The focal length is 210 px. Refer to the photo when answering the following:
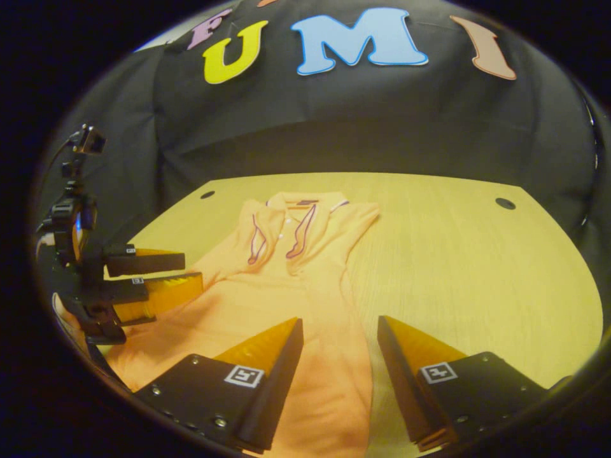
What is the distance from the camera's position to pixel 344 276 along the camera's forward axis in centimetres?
23.4

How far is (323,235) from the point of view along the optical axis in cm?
29.3

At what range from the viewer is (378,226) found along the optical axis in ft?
1.03

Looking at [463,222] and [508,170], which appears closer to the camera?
[463,222]

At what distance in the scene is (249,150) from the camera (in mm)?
630

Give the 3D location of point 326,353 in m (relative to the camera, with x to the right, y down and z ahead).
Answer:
(0.014, 0.132, 0.157)

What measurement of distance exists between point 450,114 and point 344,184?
35.0cm

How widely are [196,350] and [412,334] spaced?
0.23m

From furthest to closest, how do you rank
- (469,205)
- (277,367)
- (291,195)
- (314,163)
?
(314,163), (291,195), (469,205), (277,367)

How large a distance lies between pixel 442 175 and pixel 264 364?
0.58m

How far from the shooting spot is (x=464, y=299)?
0.546 ft

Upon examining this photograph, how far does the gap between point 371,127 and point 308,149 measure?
0.19m

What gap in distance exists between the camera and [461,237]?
24.7 centimetres

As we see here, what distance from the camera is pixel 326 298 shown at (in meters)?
0.21

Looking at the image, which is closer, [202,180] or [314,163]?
[314,163]

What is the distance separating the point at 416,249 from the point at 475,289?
0.11 m

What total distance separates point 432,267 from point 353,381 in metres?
0.18

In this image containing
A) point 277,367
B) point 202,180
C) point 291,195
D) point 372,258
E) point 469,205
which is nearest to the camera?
point 277,367

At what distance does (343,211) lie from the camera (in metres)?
0.33

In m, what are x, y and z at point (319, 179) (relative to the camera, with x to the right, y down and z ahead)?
(0.034, -0.152, 0.541)

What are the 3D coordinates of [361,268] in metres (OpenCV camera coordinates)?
(0.069, 0.057, 0.246)

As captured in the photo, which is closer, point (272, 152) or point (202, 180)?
point (272, 152)

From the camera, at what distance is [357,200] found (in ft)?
1.33
